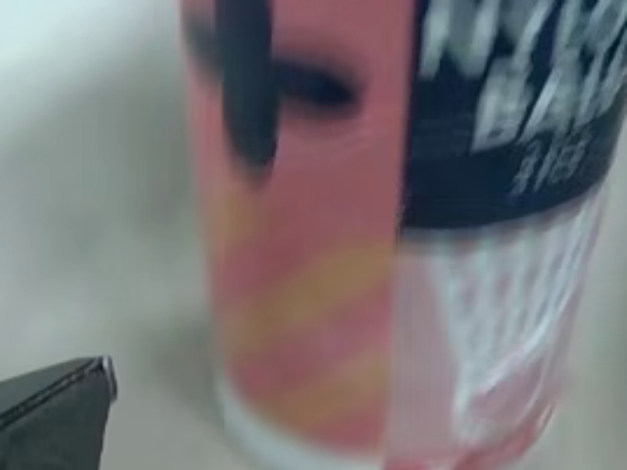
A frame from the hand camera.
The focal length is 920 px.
[request] In three-dimensional space, how far apart are the point at (x=497, y=45) and the tube at (x=398, y=97)? I need it in millimeters. Tell me briefly.
[reply] ~12 mm
[request] Which one's further back, the point at (x=113, y=302) or the tube at (x=398, y=97)? Answer in a sentence.
[reply] The more distant is the point at (x=113, y=302).
[request] Guess how far the point at (x=494, y=415) is from the lens. I need it in millimeters. Tell me briefly.
[reply] Close to 137 mm.
[request] how far is the point at (x=494, y=415) from the point at (x=515, y=19) in real life
I need it in millimeters. Answer in a sentence.
[reply] That's roughly 65 mm.
[request] Give me the range from the camera to the point at (x=443, y=19). I need it in millimeters. Tell me briefly.
[reply] Around 96 mm.
